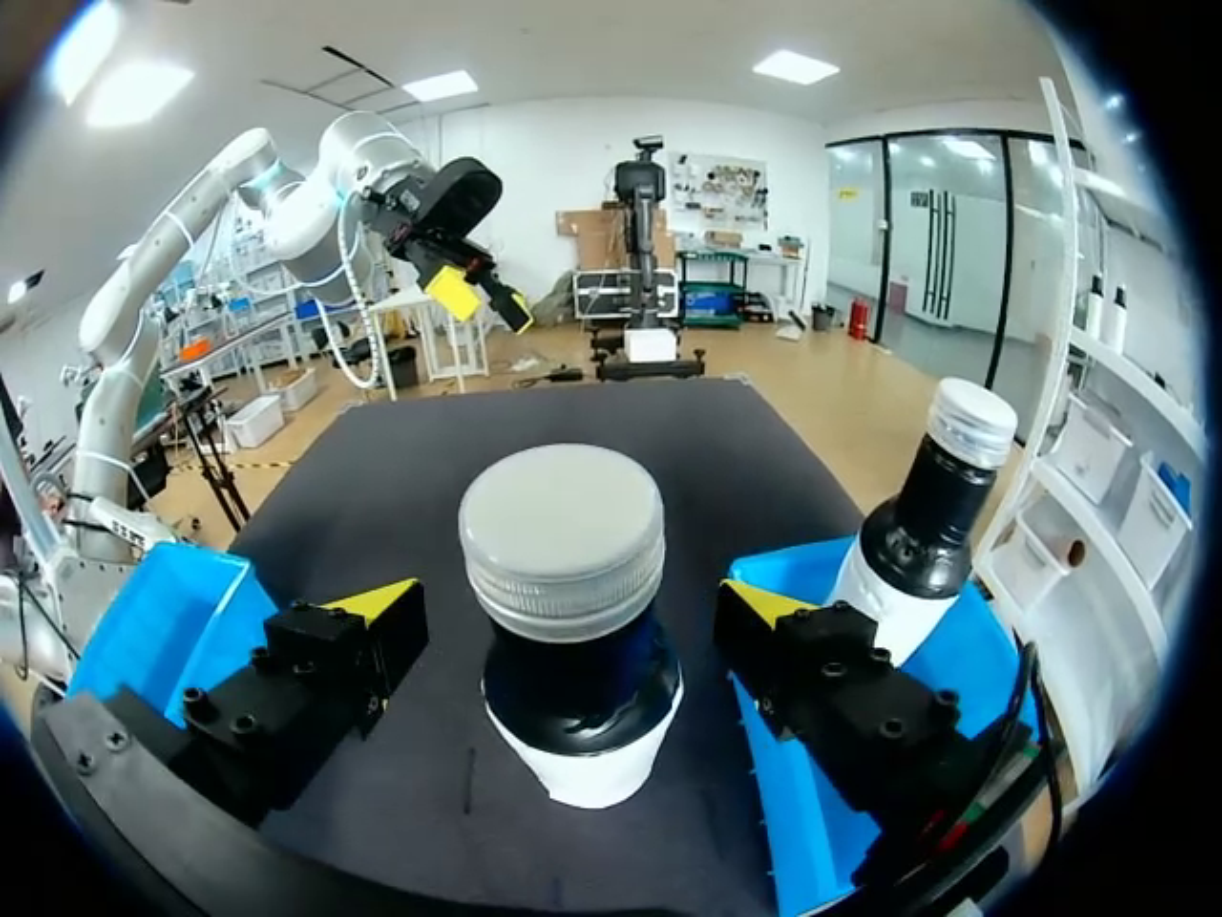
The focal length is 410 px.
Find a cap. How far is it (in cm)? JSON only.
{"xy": [562, 562], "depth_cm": 6.3}
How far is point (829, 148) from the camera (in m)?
3.071
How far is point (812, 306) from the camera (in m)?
3.855
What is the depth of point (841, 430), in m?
1.964
